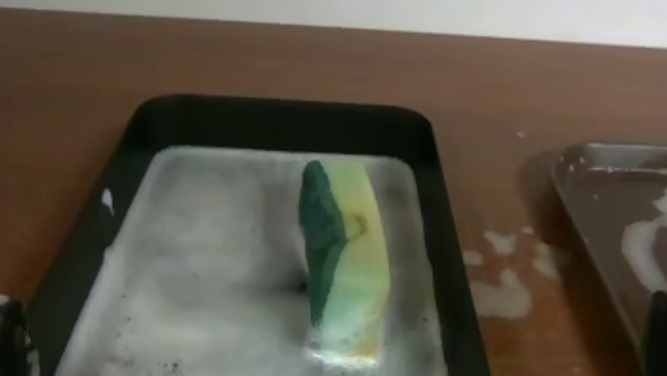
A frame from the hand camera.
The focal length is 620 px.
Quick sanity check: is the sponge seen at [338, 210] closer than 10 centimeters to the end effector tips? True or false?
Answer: False.
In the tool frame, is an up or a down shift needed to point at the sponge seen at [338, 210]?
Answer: Down.
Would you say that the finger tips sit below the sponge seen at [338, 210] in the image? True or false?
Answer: True.
